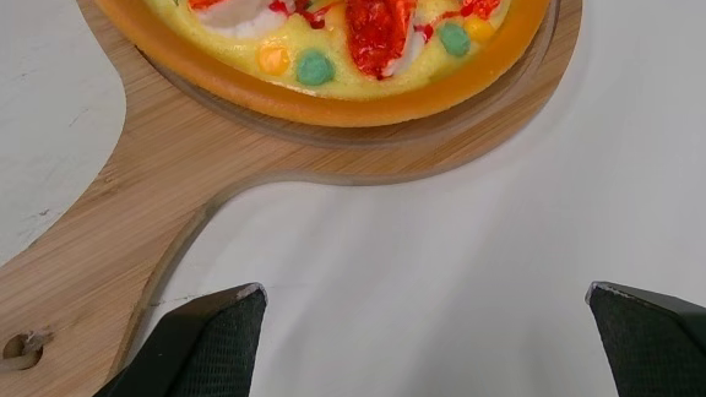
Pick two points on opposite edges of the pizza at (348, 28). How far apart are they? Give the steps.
True size ≈ 10.5 cm
Opposite edges: (173, 28), (498, 28)
Size in the image = 498 − 173 = 325 px
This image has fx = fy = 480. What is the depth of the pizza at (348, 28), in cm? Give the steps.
Depth = focal length × true size / size in the image = 480 × 10.5 / 325 = 15.5 cm
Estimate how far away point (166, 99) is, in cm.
15.2
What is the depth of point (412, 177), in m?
0.164
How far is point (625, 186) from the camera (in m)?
0.184
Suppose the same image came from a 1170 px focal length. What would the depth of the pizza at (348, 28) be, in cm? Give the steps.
Depth = focal length × true size / size in the image = 1170 × 10.5 / 325 = 37.8 cm
